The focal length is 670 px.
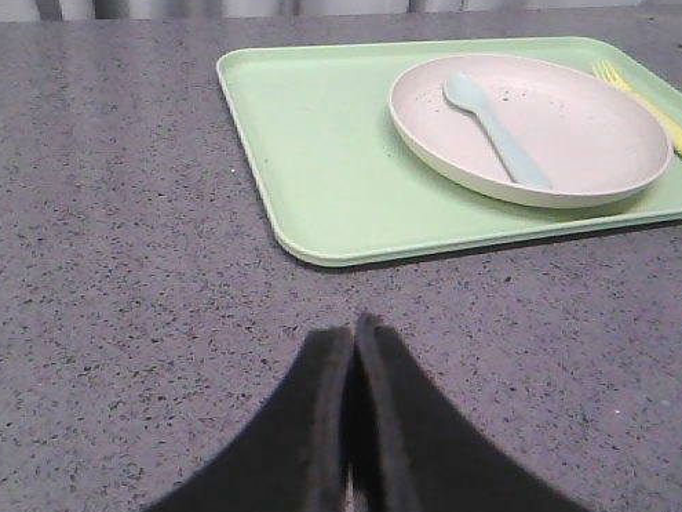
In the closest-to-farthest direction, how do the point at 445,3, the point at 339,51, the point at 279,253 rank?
the point at 279,253, the point at 339,51, the point at 445,3

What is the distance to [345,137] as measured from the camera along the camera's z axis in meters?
0.482

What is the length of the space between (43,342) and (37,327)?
0.011m

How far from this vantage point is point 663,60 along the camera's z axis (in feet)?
2.114

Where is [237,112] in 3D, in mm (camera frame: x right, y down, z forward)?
(-76, -106, 495)

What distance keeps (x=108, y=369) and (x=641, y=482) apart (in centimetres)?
23.9

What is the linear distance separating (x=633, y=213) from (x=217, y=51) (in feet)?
1.175

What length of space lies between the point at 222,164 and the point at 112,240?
97 millimetres

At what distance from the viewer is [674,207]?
0.448m

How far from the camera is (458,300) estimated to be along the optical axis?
0.368 meters

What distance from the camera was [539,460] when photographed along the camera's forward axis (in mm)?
298

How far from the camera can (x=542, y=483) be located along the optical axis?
72mm

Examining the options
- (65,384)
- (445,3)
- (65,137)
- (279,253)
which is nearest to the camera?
(65,384)

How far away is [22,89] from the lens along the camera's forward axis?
49.5 cm

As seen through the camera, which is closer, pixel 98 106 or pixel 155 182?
pixel 155 182

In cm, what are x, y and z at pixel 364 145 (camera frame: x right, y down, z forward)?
(1.7, -7.8, 47.6)

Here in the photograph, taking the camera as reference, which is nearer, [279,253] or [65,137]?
[279,253]

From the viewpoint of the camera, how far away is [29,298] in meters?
0.342

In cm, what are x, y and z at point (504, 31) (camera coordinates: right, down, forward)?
(16.6, -22.7, 67.0)

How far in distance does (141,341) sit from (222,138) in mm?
187

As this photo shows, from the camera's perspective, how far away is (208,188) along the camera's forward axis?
16.75 inches

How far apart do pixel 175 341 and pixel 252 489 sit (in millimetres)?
269

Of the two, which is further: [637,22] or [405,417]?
[637,22]
